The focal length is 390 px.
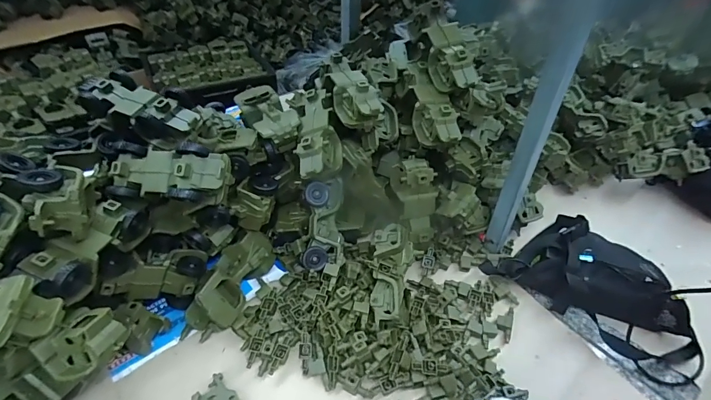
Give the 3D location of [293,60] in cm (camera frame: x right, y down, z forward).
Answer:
(-29.6, -66.9, 185.9)

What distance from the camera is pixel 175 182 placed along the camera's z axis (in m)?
0.552

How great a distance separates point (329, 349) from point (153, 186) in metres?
0.358

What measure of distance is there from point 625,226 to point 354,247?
60.8 centimetres

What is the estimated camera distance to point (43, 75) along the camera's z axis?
1.210 metres

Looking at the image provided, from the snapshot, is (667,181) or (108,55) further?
(108,55)

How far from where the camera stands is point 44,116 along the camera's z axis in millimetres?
1091

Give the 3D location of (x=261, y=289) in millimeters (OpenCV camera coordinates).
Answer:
(-166, 158, 682)

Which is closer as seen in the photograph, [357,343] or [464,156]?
[357,343]

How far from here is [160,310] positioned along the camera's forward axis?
65.6 centimetres

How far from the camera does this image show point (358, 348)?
1.855 ft

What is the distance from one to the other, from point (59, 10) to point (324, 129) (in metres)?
1.607

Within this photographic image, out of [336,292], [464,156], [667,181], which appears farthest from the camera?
[667,181]

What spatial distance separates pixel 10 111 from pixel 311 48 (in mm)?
1255

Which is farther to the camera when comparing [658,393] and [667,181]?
[667,181]

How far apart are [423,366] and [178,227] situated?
1.463 feet

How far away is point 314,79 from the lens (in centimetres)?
77.2

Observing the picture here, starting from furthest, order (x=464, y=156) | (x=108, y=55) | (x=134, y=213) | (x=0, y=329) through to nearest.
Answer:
(x=108, y=55)
(x=464, y=156)
(x=134, y=213)
(x=0, y=329)

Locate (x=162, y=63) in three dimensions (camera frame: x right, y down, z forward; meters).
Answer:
(-0.744, -0.524, 1.488)

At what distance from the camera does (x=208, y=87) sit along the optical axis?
1.357 m

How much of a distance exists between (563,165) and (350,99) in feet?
1.744

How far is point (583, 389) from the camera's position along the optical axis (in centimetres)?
58.4

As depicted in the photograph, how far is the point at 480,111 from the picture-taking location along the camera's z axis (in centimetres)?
73.5
